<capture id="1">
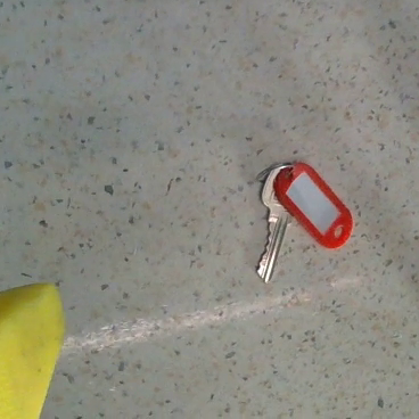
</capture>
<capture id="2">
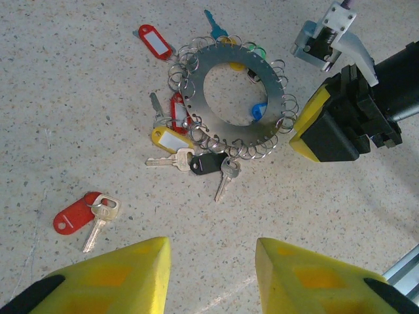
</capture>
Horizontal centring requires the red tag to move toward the right.
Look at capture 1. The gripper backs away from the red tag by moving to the left.
